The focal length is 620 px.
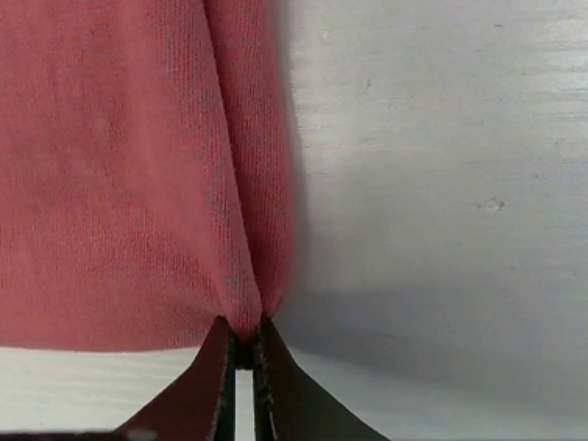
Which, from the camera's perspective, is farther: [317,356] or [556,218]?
[317,356]

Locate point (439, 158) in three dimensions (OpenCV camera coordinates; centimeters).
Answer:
(2.7, -1.2, 12.0)

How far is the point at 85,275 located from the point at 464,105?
96 millimetres

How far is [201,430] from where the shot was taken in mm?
82

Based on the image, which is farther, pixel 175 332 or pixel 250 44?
pixel 175 332

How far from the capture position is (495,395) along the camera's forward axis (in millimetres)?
140

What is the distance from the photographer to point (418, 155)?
121 mm

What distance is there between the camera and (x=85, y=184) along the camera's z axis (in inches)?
5.47

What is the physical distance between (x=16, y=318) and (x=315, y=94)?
0.105m

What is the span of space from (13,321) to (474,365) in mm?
121

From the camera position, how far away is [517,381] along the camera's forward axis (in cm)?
13.7

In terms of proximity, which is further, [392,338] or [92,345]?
[92,345]

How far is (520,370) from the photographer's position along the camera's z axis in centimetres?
13.5

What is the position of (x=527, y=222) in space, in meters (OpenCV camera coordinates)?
(0.045, 0.000, 0.121)

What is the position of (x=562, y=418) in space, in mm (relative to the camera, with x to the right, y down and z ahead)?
(59, 44, 138)

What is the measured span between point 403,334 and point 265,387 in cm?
4.9

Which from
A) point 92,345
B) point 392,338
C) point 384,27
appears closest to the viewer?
point 384,27

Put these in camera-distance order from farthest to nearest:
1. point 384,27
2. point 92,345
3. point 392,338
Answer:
1. point 92,345
2. point 392,338
3. point 384,27

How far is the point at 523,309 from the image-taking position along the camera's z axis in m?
0.129

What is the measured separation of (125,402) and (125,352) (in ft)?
0.064

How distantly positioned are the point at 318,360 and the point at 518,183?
0.063m

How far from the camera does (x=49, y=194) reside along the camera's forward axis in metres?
0.143

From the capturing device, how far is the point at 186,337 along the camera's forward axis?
15.2 centimetres
